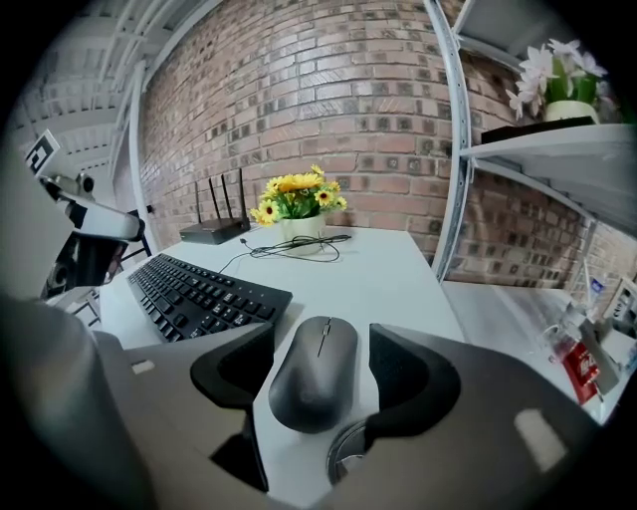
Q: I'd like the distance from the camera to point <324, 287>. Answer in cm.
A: Approx. 22.6 cm
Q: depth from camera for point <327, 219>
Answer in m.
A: Approx. 0.523 m
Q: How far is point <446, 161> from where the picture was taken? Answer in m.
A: Approx. 0.324 m
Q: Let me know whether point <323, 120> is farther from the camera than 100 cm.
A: Nope
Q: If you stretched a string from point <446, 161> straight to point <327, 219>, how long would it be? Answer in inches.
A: Approx. 16.6 in
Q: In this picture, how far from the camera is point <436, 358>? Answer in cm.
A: Approx. 4.1 cm
